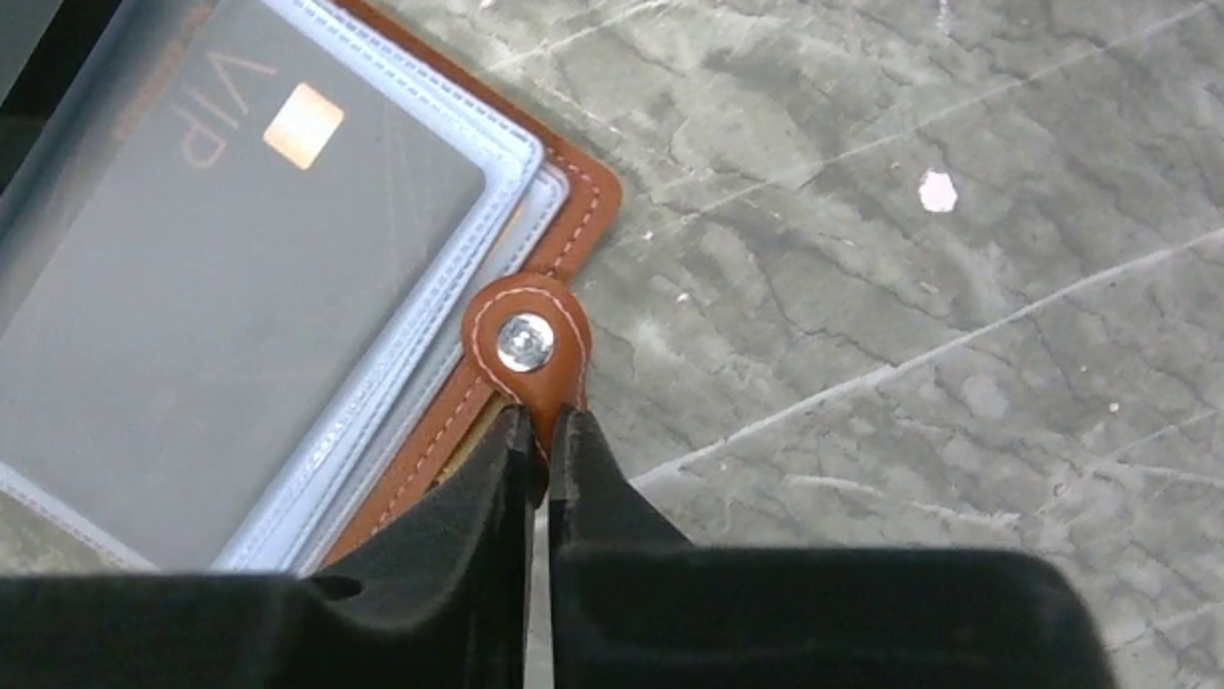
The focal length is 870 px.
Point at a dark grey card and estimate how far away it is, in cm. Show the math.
Pixel: (282, 200)
Opposite edges: (60, 498), (362, 81)
Size in the image = sqrt((362 - 60)^2 + (498 - 81)^2) = 515 px
True size: about 8.7 cm
Distance = focal length * true size / size in the image = 870 * 8.7 / 515 = 14.7 cm
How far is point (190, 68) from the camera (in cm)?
13.4
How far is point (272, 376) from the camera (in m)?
0.14
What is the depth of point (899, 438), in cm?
16.3
